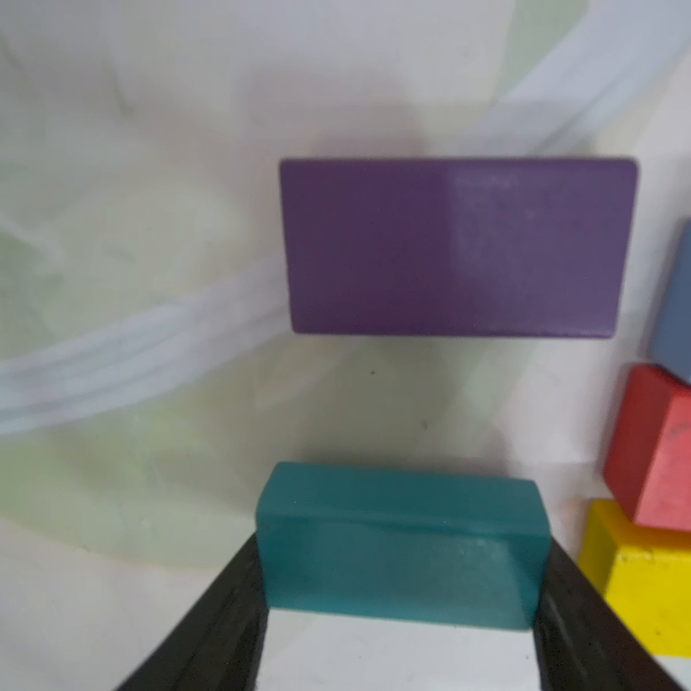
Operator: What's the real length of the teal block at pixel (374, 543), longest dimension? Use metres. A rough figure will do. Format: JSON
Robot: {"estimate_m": 0.06}
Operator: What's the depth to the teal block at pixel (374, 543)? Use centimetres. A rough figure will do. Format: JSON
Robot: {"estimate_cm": 8}
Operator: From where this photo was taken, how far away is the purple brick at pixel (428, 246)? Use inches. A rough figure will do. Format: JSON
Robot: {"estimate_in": 3}
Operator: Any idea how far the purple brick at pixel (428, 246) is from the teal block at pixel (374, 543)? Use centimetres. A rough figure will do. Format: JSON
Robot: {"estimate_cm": 6}
